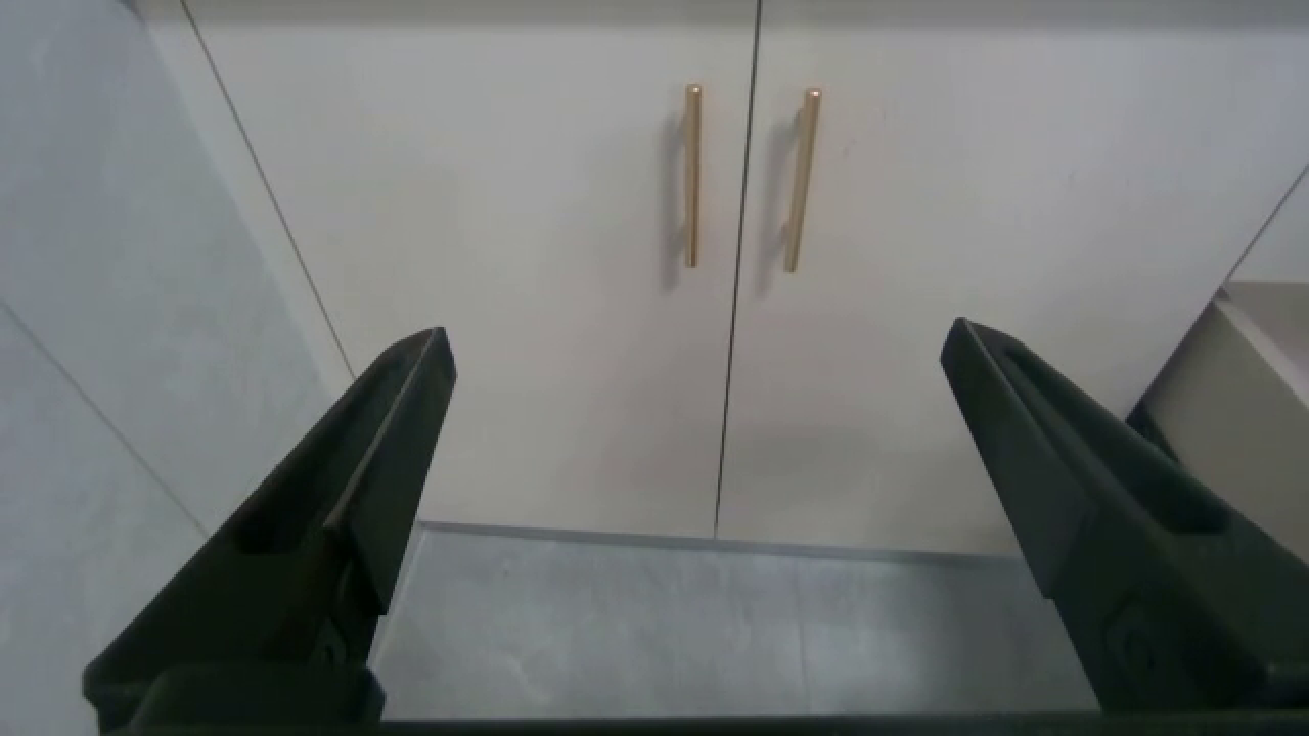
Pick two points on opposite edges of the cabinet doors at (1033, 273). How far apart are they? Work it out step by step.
Actual size ≈ 38.2 cm
Edge pixels: (742, 266), (1223, 279)
Size in the image = √((1223 - 742)² + (279 - 266)²) = 481 px
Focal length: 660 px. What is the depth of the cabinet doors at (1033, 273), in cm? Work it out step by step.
Depth = focal length · actual size / size in the image = 660 · 38.2 / 481 = 52.4 cm
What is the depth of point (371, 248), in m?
0.574
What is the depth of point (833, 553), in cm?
93.1
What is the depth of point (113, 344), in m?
0.451
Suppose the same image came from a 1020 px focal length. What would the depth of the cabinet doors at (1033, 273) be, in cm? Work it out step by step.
Depth = focal length · actual size / size in the image = 1020 · 38.2 / 481 = 81.0 cm
